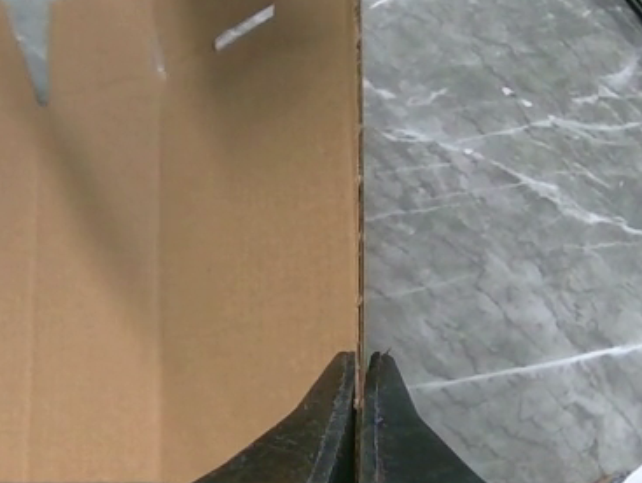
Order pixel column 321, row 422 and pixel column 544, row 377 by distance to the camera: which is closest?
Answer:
pixel column 321, row 422
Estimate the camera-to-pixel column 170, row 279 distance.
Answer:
25 cm
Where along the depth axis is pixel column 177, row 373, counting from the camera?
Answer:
24 cm
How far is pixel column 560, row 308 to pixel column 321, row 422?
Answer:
21 cm
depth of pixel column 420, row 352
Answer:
28 cm
